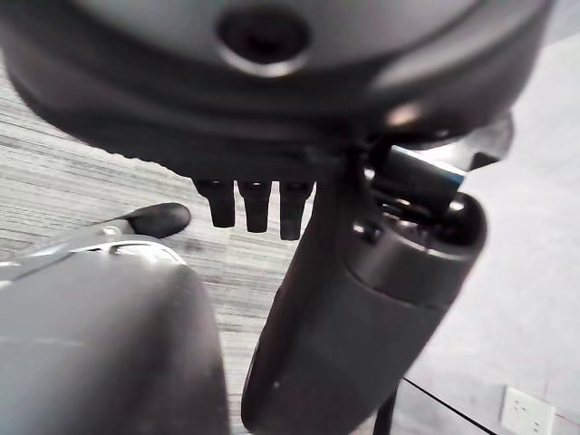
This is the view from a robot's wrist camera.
<question>Tell me the distance from the viewpoint to the surface at x=475, y=53.
[A] 2 centimetres [B] 8 centimetres [C] 4 centimetres</question>
<answer>[C]</answer>
<question>How much farther into the scene does the surface at x=94, y=207 lie than the surface at x=75, y=348?
[A] 87 centimetres [B] 48 centimetres</question>
<answer>[B]</answer>
<question>Distance of the surface at x=300, y=170 from the lens?
[A] 4 centimetres [B] 1 centimetre [C] 6 centimetres [D] 2 centimetres</question>
<answer>[C]</answer>
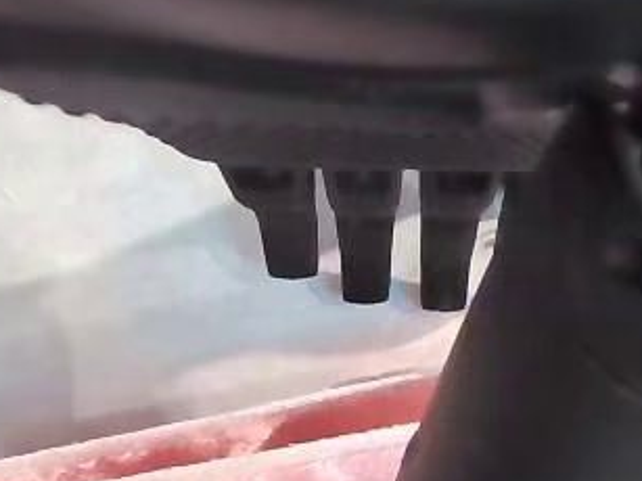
<question>Tell me the distance from the viewpoint to the surface at x=136, y=70.
[A] 7 centimetres [B] 2 centimetres [C] 4 centimetres [D] 1 centimetre</question>
<answer>[A]</answer>
<question>How much farther into the scene does the surface at x=270, y=348 lie than the surface at x=260, y=417?
[A] 16 centimetres [B] 8 centimetres [C] 2 centimetres [D] 4 centimetres</question>
<answer>[D]</answer>
<question>Distance of the surface at x=57, y=239 from the lens?
[A] 12 centimetres [B] 21 centimetres [C] 6 centimetres</question>
<answer>[B]</answer>
